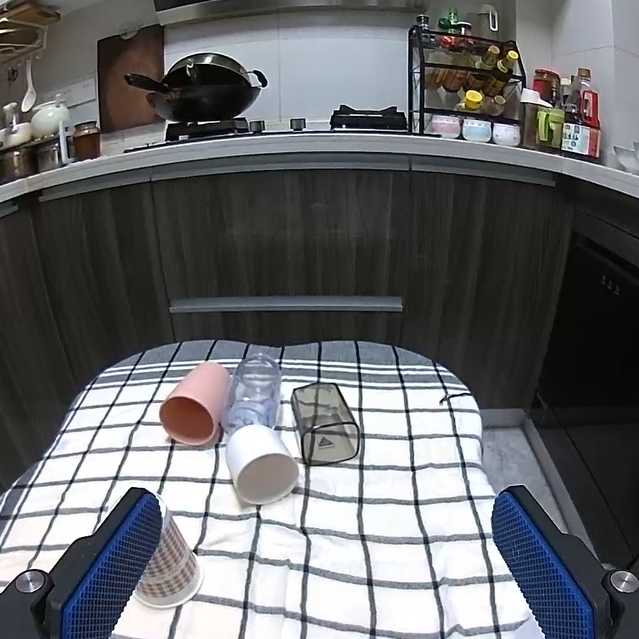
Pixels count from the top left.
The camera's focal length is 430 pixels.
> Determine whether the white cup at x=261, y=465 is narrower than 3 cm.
nope
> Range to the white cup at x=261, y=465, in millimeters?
411 mm
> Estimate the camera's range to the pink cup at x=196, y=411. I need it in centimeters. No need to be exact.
52 cm
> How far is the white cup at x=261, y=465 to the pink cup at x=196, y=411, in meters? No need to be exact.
0.16 m
